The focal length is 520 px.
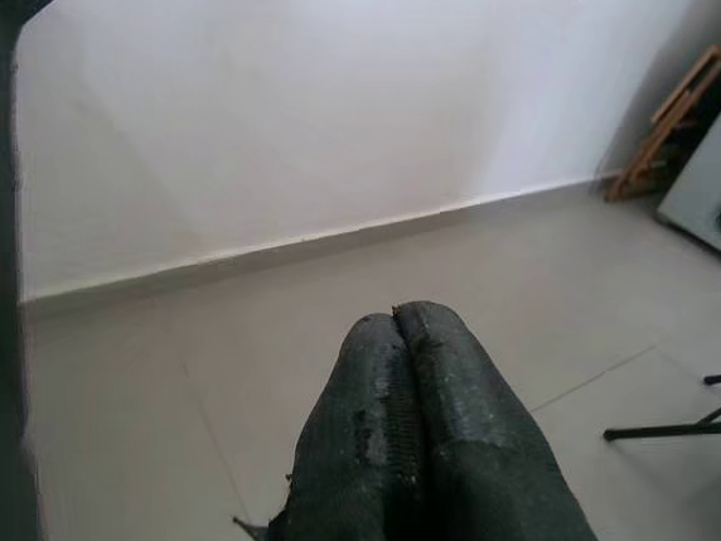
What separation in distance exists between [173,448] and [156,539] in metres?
0.139

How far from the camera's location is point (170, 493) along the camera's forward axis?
81.3 cm

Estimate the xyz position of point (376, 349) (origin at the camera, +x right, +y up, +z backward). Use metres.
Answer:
(0.002, -0.012, -0.077)

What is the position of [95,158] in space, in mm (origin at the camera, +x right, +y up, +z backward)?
(-444, 188, -850)

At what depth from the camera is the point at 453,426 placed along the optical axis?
0.063m

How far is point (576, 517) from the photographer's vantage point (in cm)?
6.1

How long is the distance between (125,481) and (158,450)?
6.4 cm

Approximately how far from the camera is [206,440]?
2.868ft

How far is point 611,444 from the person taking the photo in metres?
0.963

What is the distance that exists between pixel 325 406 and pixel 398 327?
22 mm

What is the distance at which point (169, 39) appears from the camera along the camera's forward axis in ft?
2.627

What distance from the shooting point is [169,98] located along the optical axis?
85.0 cm

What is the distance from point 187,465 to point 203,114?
0.601 metres

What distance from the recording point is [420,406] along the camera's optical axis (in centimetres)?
6.9

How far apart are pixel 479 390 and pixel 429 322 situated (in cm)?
1.8

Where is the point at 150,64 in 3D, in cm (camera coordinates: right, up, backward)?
(-33.4, 32.7, -80.8)

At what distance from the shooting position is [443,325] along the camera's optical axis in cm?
8.2

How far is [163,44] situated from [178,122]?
0.129m
